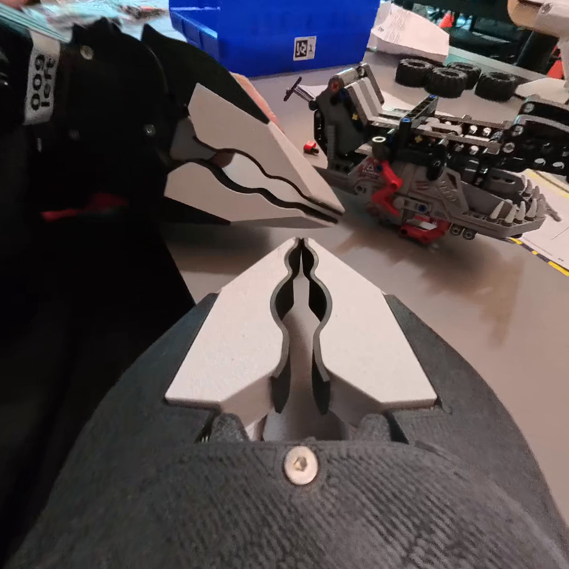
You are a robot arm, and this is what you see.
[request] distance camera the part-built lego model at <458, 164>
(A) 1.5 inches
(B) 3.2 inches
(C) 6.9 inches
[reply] (C) 6.9 inches
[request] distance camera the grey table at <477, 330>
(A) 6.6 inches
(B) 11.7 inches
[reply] (A) 6.6 inches
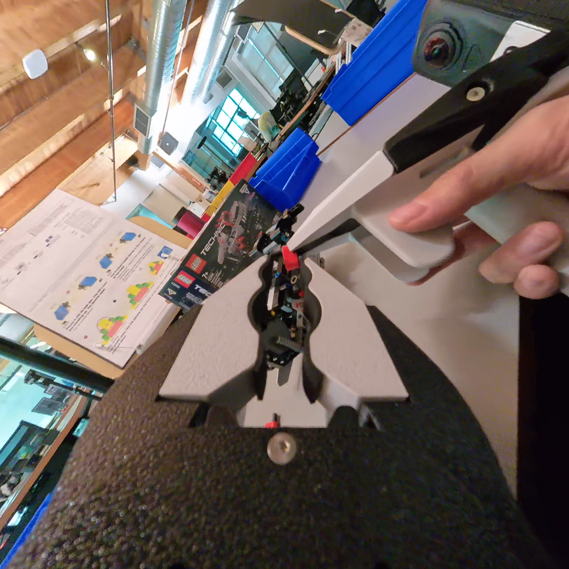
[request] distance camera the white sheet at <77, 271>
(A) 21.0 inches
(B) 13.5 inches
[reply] (A) 21.0 inches
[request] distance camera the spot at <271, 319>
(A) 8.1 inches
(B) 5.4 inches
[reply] (A) 8.1 inches
